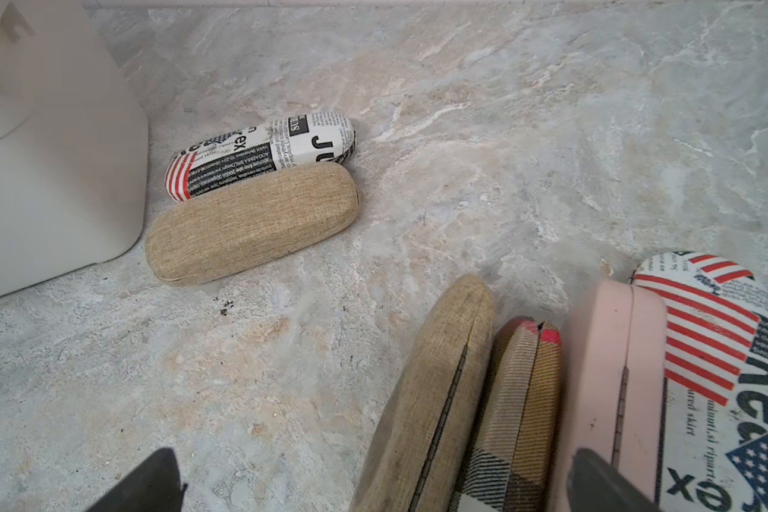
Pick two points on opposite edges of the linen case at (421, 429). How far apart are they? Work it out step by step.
True size ≈ 4.0 cm
Endpoints: (381, 416), (467, 444)
Size in pixels = √((467 − 381)² + (444 − 416)²) = 90 px
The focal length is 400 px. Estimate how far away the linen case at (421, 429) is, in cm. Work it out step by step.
Distance = focal length × true size / size in pixels = 400 × 4.0 / 90 = 17.8 cm
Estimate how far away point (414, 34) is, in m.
0.44
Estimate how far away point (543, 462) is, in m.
0.17
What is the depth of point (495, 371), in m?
0.20
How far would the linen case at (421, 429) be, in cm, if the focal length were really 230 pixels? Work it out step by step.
Distance = focal length × true size / size in pixels = 230 × 4.0 / 90 = 10.2 cm
